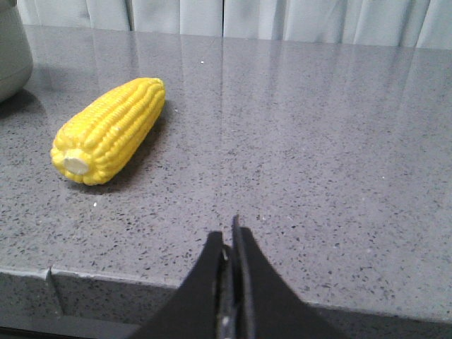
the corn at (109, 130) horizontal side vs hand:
left
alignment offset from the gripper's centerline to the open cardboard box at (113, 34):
not visible
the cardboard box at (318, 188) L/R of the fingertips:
not in the image
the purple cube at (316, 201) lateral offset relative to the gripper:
purple cube not found
